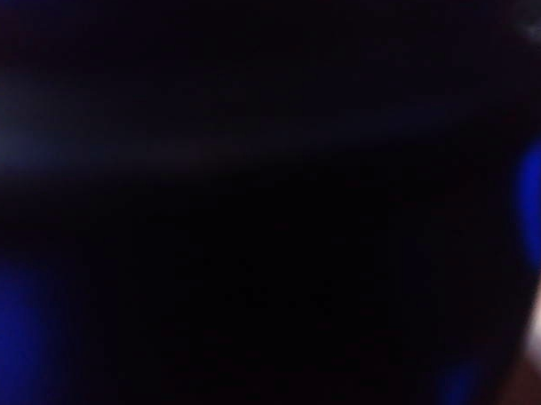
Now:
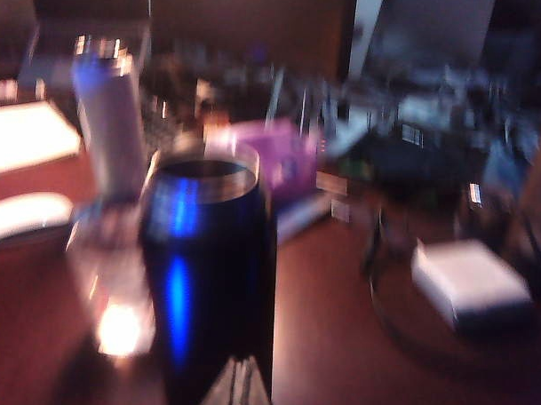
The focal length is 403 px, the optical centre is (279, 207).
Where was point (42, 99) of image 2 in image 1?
out of view
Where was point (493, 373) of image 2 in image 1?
out of view
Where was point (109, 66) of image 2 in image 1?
out of view
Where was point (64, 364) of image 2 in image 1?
out of view
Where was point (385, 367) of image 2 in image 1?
out of view
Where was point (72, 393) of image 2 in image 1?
out of view
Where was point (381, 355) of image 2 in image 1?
out of view
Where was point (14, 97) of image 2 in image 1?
out of view
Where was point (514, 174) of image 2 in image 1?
out of view
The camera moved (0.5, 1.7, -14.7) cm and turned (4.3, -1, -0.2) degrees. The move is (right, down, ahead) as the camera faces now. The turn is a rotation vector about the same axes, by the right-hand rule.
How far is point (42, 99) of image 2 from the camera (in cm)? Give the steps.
In image 1: out of view, so can't triangulate
Depth ~ 99.0 cm
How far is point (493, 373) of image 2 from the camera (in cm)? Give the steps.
In image 1: out of view, so can't triangulate
Depth ~ 31.6 cm
